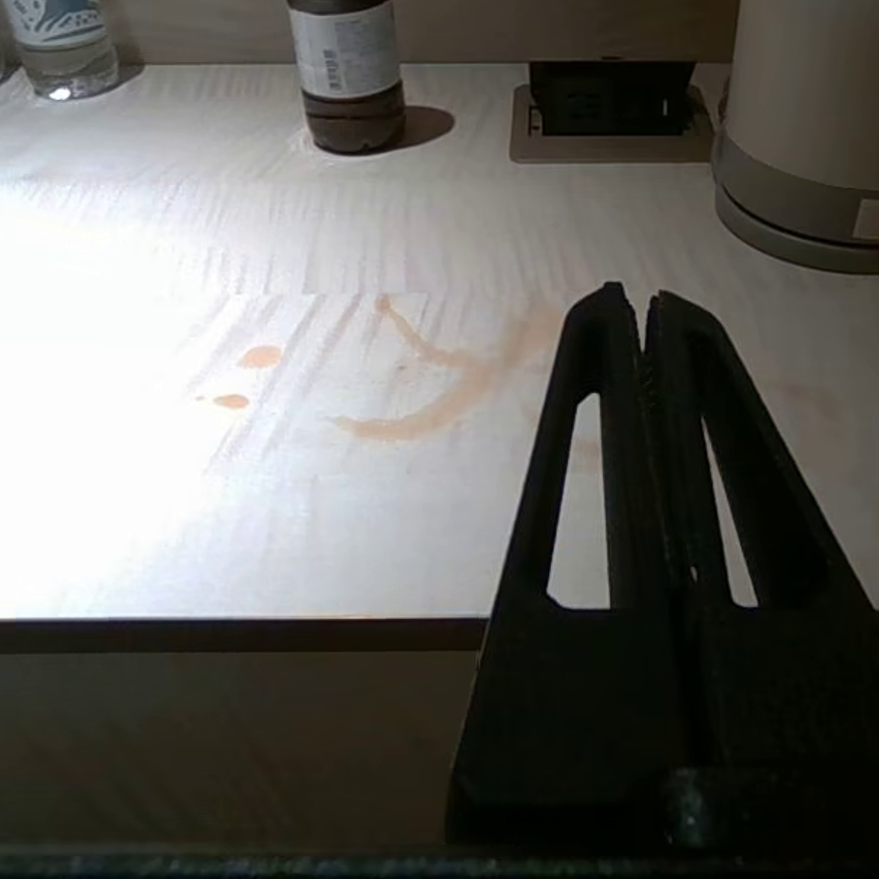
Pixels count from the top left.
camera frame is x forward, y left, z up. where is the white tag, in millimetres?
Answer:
(560, 137, 189)
